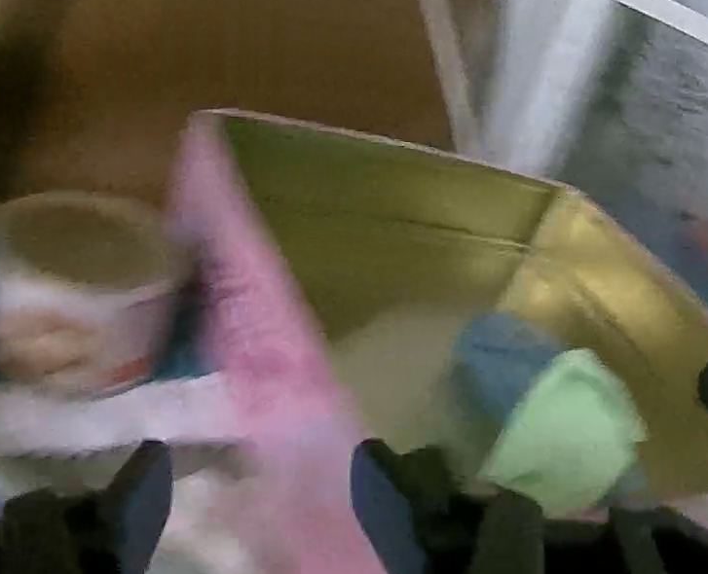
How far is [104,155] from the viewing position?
44.9 centimetres

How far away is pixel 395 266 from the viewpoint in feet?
1.606

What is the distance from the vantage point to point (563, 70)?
616 mm

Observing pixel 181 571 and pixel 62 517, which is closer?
pixel 62 517

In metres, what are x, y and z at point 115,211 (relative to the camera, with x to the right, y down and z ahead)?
(-0.106, -0.034, 0.312)

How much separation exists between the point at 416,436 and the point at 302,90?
261 mm

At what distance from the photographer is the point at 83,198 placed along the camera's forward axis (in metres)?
0.312

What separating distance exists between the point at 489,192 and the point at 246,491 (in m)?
0.325

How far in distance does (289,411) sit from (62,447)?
0.285 feet

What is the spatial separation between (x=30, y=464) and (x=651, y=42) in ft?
1.845

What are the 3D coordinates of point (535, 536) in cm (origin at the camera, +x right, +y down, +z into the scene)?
(2.4, 3.2, 8.8)

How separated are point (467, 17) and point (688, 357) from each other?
0.988 ft

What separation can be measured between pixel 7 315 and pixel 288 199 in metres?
0.232

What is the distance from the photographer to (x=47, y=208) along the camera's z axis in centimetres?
29.4

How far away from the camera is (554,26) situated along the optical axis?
2.005 ft

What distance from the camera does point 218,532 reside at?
9.42 inches

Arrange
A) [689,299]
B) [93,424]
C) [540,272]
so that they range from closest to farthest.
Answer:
[93,424] < [689,299] < [540,272]

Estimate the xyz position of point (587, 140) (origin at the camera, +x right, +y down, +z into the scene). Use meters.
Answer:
(0.212, -0.130, 0.620)

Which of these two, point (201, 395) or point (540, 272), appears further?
point (540, 272)

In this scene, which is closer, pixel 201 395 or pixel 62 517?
pixel 62 517

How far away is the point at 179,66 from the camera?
1.451ft

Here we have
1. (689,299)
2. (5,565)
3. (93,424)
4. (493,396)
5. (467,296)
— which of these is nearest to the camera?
(5,565)

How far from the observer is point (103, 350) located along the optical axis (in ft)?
0.895
